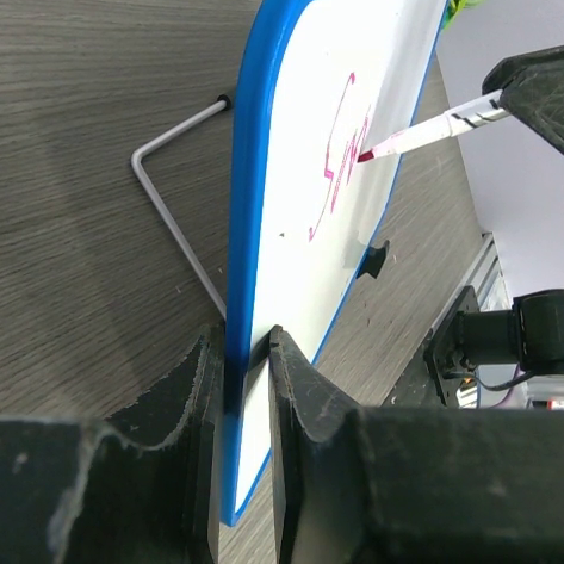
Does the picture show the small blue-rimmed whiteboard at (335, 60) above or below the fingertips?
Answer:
above
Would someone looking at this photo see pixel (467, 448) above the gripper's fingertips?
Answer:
no
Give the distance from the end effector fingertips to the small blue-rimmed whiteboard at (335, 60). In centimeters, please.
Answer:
8
